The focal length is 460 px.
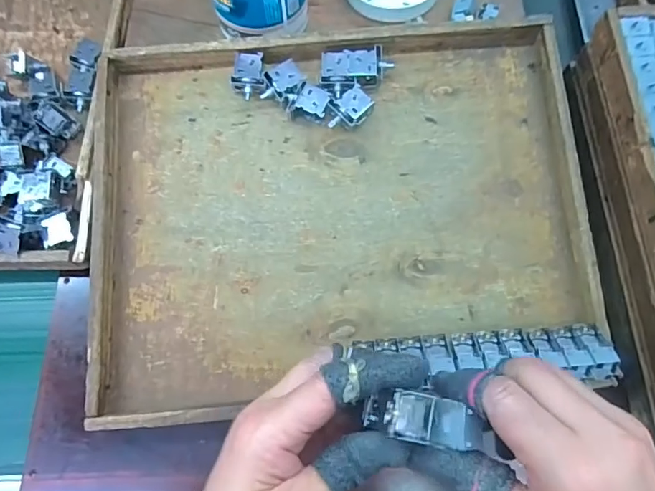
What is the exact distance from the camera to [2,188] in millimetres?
503

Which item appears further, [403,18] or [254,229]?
[403,18]

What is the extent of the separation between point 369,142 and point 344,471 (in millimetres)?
359

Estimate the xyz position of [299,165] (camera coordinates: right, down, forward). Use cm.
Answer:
(-3.0, -8.7, 50.0)

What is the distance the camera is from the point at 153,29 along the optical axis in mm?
559

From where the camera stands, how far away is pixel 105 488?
43.5 centimetres

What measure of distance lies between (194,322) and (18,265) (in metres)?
0.19

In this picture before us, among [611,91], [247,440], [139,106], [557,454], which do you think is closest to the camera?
[557,454]

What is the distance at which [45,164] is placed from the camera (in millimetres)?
497

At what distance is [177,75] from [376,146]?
0.24m

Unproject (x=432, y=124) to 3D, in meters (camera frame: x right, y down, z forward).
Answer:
(0.115, -0.133, 0.505)

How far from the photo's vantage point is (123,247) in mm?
483

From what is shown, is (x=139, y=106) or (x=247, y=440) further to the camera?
(x=139, y=106)

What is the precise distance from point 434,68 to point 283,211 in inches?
9.24

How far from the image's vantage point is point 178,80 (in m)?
0.52

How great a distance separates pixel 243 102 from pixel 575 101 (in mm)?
375

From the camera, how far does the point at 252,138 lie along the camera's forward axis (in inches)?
19.91

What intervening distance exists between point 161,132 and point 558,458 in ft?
1.55

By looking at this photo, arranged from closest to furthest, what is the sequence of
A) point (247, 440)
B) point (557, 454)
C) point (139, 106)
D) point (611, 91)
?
point (557, 454) → point (247, 440) → point (611, 91) → point (139, 106)

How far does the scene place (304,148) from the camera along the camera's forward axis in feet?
1.65

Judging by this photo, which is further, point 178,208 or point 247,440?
point 178,208

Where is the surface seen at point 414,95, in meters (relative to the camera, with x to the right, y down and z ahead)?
(0.097, -0.167, 0.511)

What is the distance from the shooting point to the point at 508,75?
512 millimetres
